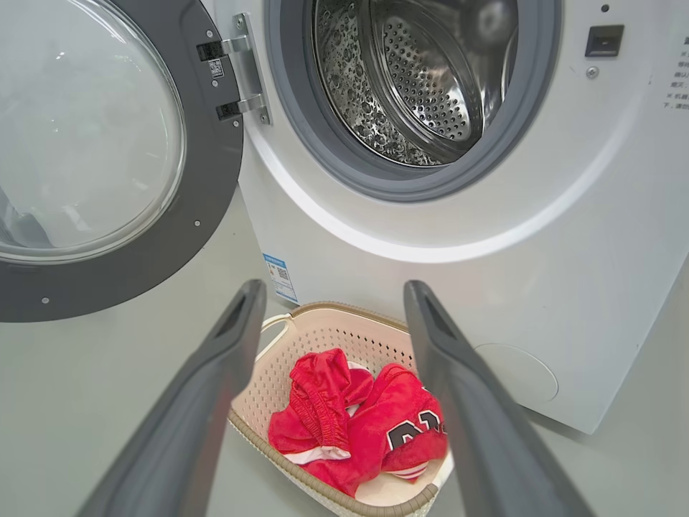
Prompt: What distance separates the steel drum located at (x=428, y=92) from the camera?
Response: 82.6 centimetres

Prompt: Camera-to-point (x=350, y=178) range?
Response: 50.5 centimetres

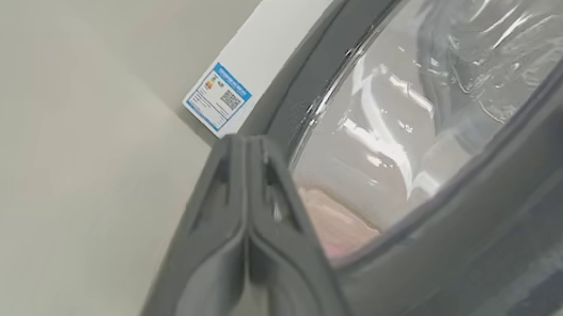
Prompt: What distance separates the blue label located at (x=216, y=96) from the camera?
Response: 71.7 centimetres

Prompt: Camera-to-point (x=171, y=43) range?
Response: 82.3 centimetres

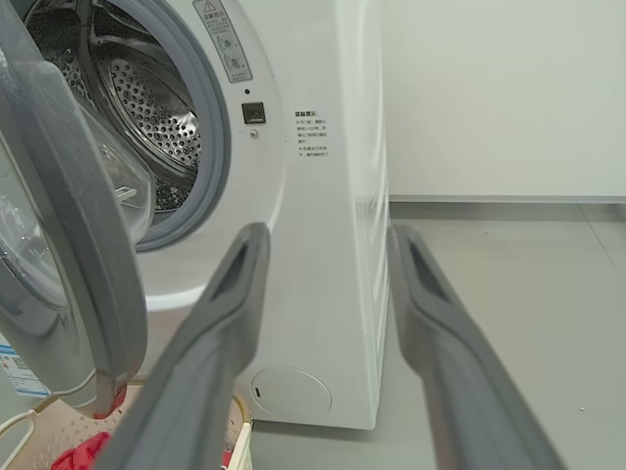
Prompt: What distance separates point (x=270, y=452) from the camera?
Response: 69.1 centimetres

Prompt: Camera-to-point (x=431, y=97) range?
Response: 106.4 centimetres

